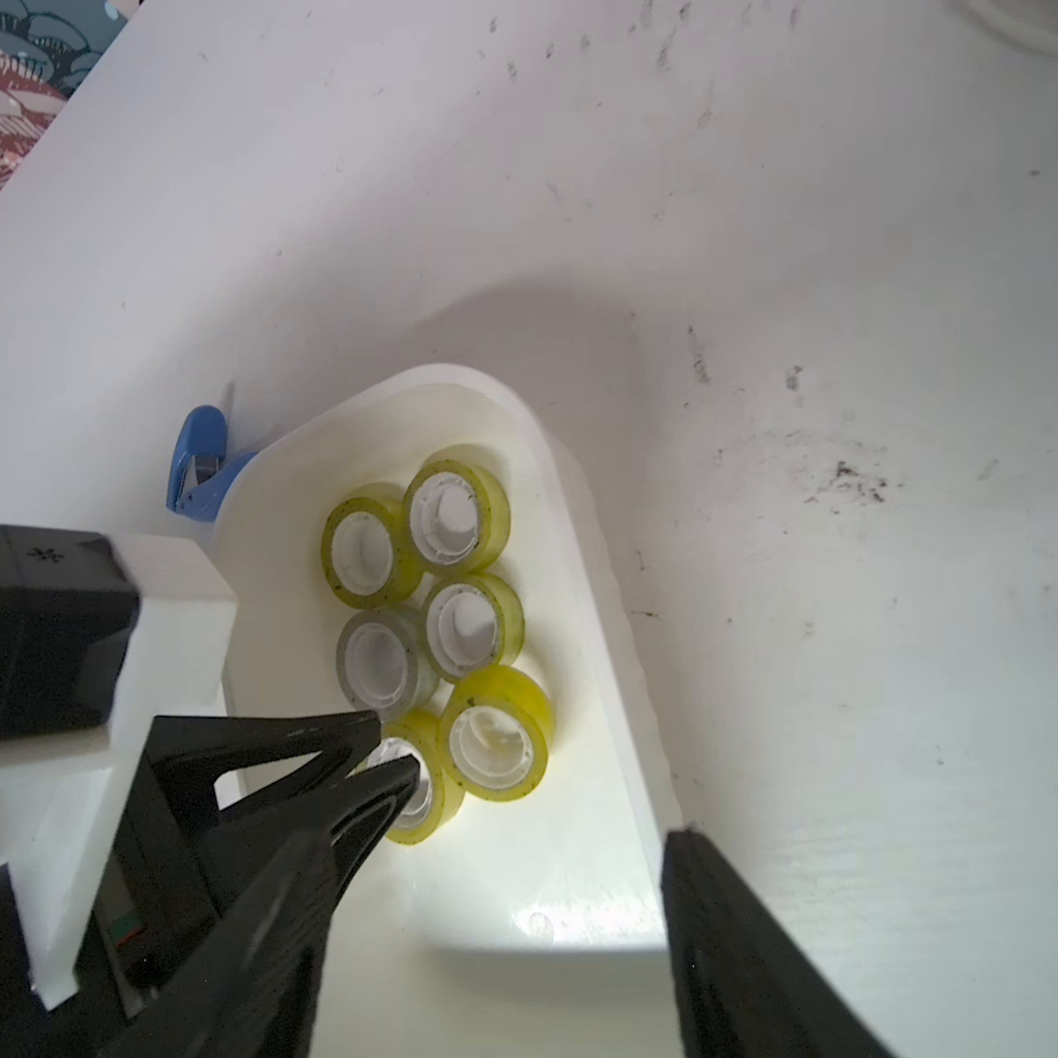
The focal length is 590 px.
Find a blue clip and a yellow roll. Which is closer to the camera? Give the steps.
Blue clip: at (204, 438), depth ≈ 33.2 cm
Yellow roll: at (498, 718), depth ≈ 23.2 cm
Compare the depths: 23.2 < 33.2
Closer to the camera: yellow roll
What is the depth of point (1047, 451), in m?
0.17
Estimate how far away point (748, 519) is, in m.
0.21
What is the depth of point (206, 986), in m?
0.06
